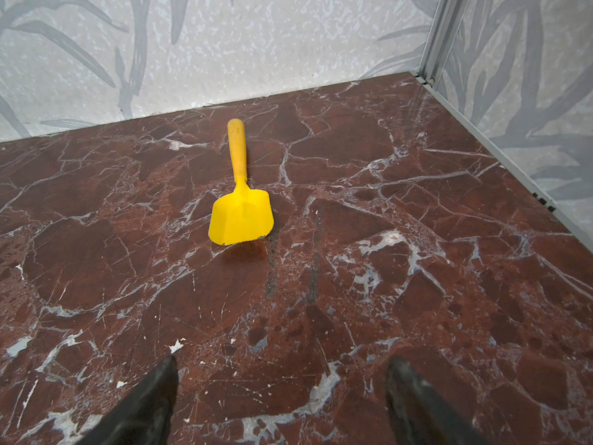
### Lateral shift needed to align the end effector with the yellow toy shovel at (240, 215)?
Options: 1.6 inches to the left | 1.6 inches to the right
1.6 inches to the left

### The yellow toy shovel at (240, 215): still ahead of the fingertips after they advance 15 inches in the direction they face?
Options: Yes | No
No

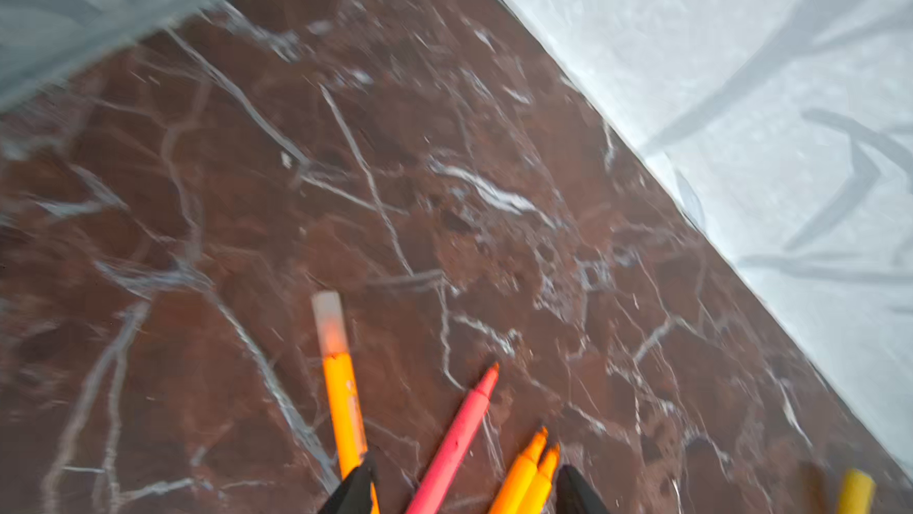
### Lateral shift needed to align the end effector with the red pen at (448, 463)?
0.3 inches to the left.

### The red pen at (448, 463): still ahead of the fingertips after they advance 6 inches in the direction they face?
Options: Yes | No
No

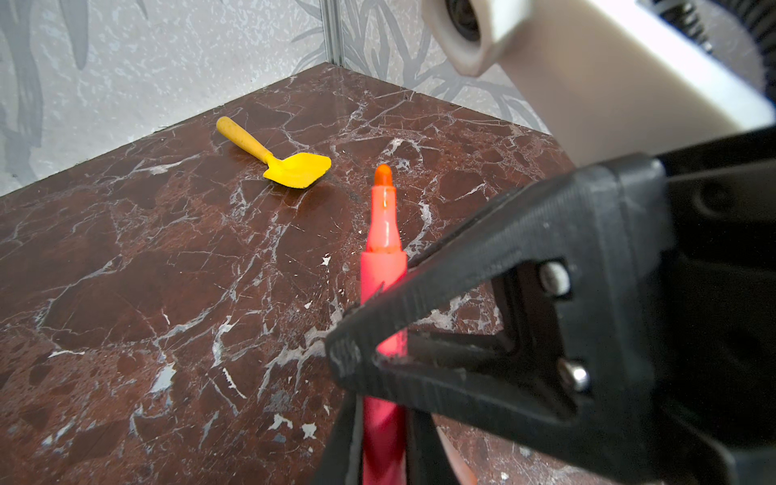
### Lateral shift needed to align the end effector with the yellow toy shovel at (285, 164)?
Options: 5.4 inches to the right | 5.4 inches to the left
5.4 inches to the left

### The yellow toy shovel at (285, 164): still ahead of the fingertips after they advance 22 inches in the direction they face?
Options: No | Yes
No

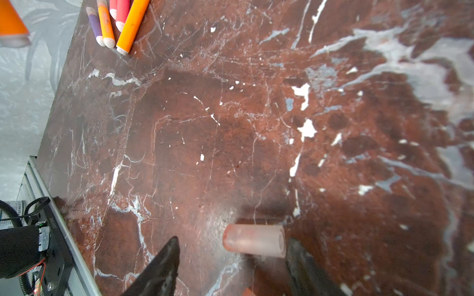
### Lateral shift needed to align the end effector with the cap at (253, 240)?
0.6 inches to the right.

